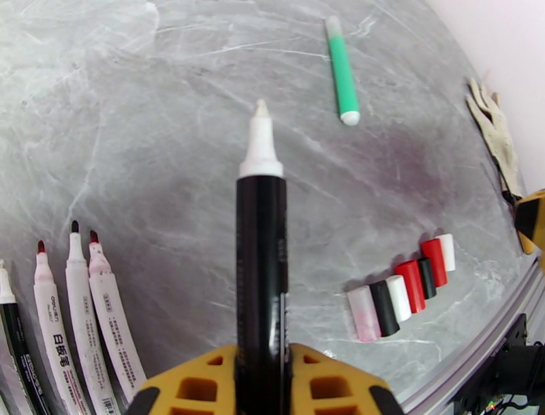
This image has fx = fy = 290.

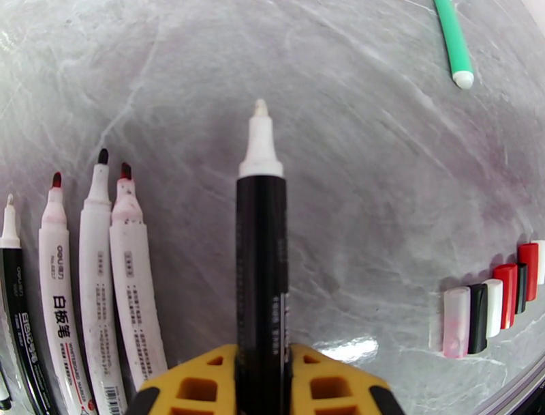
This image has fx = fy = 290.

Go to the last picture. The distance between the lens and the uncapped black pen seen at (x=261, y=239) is 7 cm.
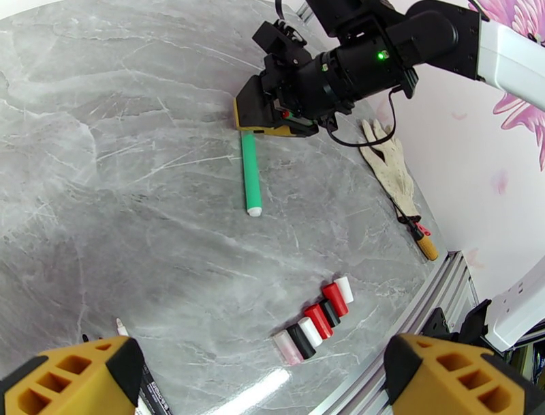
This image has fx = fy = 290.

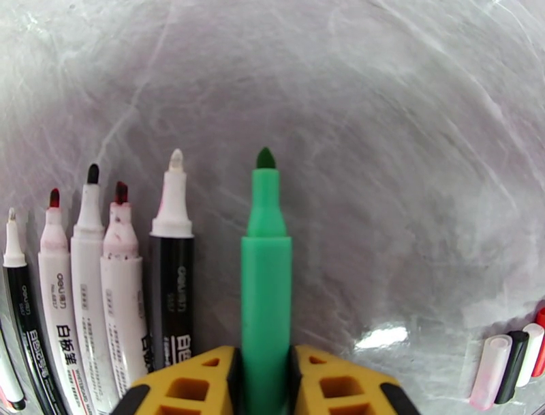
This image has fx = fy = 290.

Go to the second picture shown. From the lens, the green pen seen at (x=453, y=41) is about 13 cm away.
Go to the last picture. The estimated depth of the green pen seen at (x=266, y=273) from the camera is 8 cm.
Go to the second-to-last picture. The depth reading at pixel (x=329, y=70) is 23 cm.
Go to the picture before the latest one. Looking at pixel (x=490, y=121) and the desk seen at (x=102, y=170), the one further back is pixel (x=490, y=121).
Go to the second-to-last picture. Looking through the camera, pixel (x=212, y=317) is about 24 cm away.
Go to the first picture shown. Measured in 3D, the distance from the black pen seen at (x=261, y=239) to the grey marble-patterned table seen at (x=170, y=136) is 12 cm.
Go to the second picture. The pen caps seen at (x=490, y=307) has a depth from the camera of 11 cm.
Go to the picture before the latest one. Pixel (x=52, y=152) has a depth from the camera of 22 cm.
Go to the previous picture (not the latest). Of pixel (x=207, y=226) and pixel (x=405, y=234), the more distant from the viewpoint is pixel (x=405, y=234).
